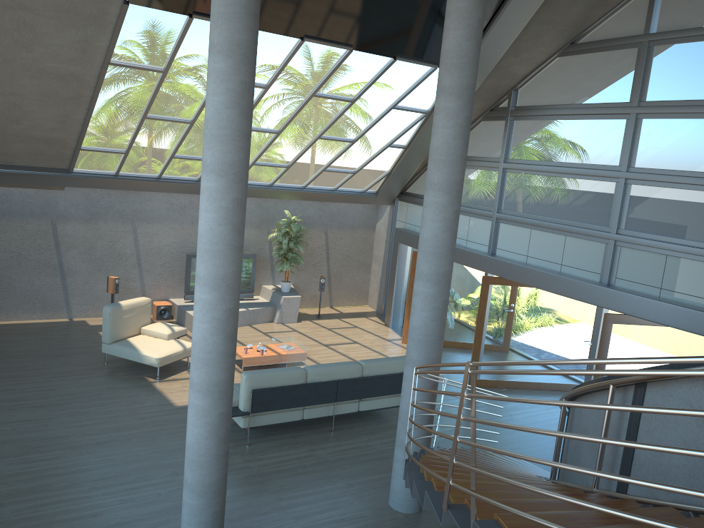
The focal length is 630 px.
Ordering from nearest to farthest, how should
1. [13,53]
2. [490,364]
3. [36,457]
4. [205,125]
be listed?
[490,364]
[205,125]
[36,457]
[13,53]

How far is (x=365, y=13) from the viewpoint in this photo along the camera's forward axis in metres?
8.24

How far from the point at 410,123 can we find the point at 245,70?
6.86 m

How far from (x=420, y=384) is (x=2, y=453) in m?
4.85

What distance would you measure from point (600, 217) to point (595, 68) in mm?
2207

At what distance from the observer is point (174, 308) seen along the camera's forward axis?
13434 mm

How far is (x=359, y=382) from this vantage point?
8.75 metres

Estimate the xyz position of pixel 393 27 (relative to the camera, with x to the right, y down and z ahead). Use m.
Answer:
(0.56, -3.22, 8.62)

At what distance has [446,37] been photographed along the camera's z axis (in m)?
6.12

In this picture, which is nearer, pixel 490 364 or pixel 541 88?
pixel 490 364

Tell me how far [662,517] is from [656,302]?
583 cm

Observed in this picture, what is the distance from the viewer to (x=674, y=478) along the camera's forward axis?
344 centimetres

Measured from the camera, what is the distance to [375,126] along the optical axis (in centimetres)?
1136

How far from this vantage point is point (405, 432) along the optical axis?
264 inches

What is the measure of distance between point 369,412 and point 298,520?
124 inches

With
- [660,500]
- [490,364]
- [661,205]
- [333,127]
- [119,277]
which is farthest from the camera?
[119,277]

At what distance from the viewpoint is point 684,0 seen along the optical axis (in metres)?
8.25

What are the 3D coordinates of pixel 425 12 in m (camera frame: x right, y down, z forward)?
(0.97, -3.34, 8.42)

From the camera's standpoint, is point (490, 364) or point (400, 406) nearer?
point (490, 364)

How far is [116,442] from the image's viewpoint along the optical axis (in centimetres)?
778

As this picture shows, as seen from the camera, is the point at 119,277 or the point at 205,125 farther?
the point at 119,277

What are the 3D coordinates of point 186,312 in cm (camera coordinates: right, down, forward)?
(-335, 98, 1282)

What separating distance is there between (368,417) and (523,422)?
2.43 metres
